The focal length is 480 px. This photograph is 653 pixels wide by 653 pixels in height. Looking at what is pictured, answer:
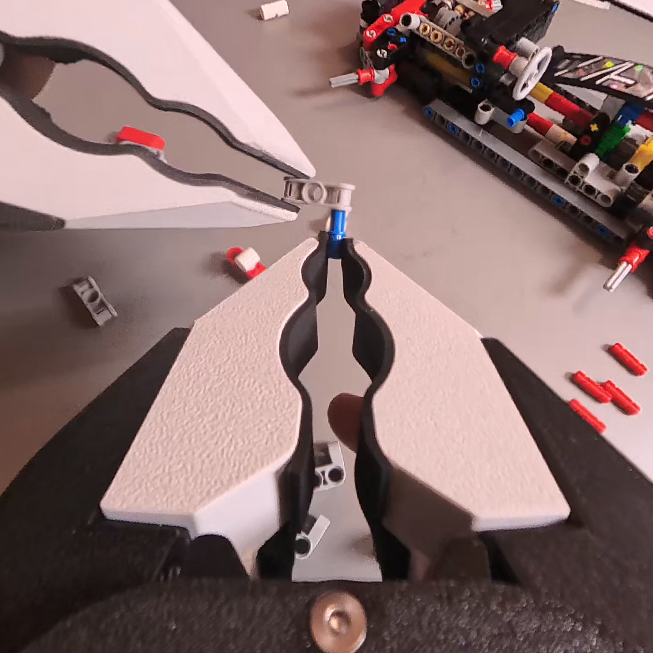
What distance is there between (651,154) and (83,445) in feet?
0.81

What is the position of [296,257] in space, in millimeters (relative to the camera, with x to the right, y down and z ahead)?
(-7, -18, 118)

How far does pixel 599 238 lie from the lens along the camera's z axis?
224 millimetres

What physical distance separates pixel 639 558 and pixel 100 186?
132mm

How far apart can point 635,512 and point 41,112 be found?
154 millimetres

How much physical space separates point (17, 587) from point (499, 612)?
54 millimetres

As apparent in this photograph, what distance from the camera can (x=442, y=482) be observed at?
6.9 centimetres

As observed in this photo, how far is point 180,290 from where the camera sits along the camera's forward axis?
21.3 centimetres

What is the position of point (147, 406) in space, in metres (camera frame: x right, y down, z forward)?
(-0.029, 0.012, 0.081)

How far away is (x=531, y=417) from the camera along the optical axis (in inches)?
3.07

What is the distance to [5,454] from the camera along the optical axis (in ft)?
0.61

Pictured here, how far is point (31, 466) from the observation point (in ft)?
0.24

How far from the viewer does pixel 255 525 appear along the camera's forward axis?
0.07 metres

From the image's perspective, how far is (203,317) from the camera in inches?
3.93
